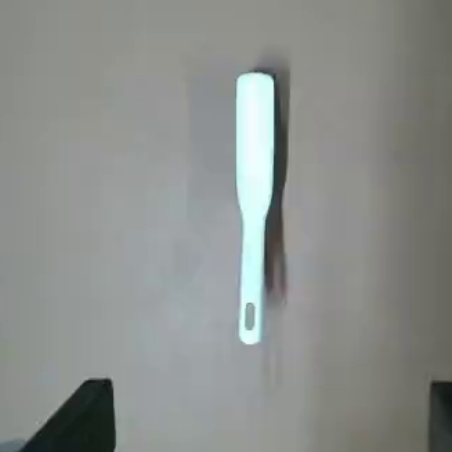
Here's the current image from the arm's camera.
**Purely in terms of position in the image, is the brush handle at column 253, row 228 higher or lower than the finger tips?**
The brush handle at column 253, row 228 is higher in the image.

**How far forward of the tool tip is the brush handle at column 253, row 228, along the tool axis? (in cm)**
Close to 40.8 cm.

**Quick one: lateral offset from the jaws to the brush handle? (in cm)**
Close to 5.1 cm left.

